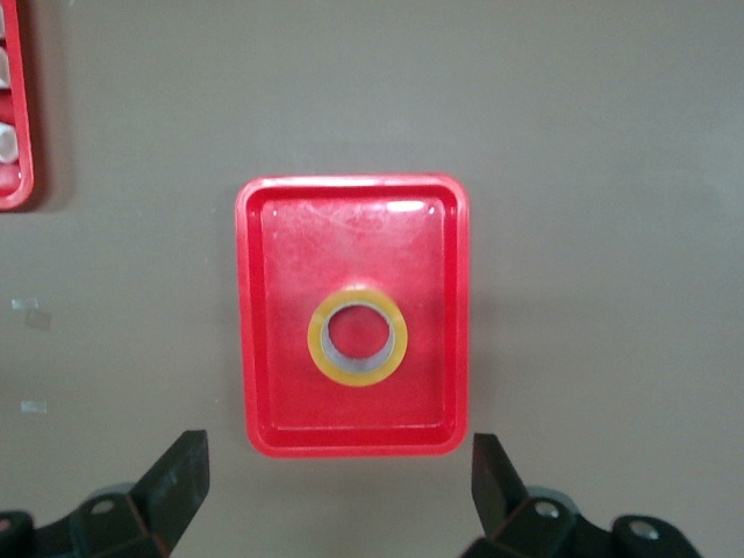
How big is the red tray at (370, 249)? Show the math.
Physical size ~ 32.8 cm
Opposite edges: (351, 175), (356, 454)
Size in the image = sqrt((356 - 351)**2 + (454 - 175)**2) = 279 px
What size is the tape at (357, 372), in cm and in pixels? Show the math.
Physical size ~ 11.2 cm
Opposite edges: (307, 337), (407, 337)
Size in the image = 407 - 307 = 100 px
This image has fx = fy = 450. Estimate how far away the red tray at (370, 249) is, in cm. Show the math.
Depth = focal length * physical size / size in the image = 450 * 32.8 / 279 = 52.9 cm
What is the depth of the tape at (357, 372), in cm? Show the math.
Depth = focal length * physical size / size in the image = 450 * 11.2 / 100 = 50.4 cm
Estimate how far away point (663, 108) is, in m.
0.52
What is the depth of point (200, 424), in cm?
56.4
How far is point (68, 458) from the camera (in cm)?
56.8
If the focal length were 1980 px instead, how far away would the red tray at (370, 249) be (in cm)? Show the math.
Depth = focal length * physical size / size in the image = 1980 * 32.8 / 279 = 232.8 cm
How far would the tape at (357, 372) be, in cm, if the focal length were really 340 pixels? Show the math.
Depth = focal length * physical size / size in the image = 340 * 11.2 / 100 = 38.1 cm
